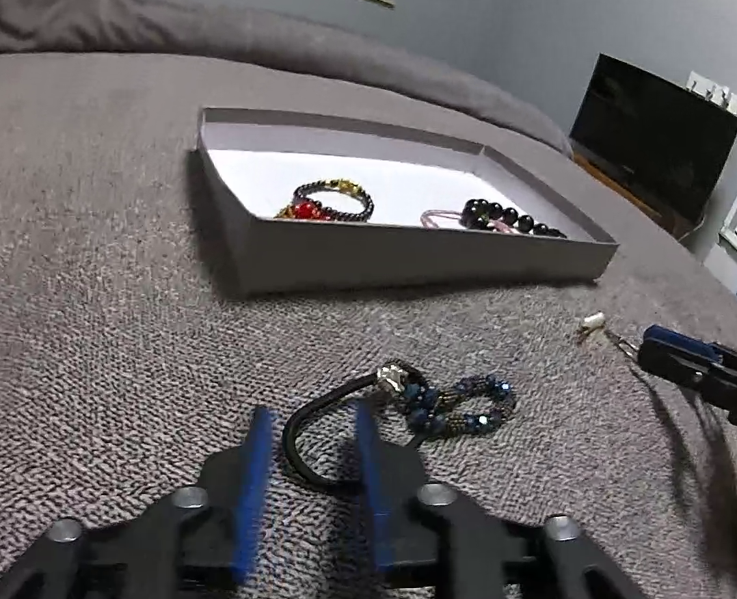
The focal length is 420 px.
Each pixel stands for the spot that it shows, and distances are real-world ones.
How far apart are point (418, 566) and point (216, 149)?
0.311m

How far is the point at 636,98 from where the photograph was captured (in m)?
1.303

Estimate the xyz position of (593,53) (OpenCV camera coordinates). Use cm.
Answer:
(115.2, -120.2, 160.4)

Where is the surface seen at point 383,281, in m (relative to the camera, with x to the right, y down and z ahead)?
(0.007, -0.009, 0.201)

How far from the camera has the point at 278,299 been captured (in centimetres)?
17.9

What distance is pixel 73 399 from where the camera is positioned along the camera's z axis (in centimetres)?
10.4

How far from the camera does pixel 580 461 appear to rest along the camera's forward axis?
0.152 metres

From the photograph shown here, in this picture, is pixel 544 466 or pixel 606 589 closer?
pixel 606 589

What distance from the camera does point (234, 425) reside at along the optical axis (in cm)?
12.2

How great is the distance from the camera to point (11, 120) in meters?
0.258

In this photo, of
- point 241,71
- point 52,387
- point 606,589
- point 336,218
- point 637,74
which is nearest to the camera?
point 606,589

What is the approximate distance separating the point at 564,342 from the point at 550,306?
0.034m

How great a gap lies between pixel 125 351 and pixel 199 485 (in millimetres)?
73

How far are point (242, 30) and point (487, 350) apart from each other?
0.774 meters

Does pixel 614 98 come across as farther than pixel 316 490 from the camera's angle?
Yes

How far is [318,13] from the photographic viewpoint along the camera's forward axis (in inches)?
74.60

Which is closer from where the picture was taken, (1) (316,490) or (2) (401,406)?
(1) (316,490)

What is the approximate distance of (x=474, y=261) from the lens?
220 millimetres

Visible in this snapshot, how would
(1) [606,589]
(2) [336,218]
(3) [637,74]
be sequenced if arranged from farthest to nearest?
(3) [637,74], (2) [336,218], (1) [606,589]

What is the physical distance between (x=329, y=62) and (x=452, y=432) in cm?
79.5

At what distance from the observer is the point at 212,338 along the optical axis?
0.149m

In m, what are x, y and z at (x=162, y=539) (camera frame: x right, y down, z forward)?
(-0.035, 0.043, 0.059)

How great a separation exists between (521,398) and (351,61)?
790 millimetres
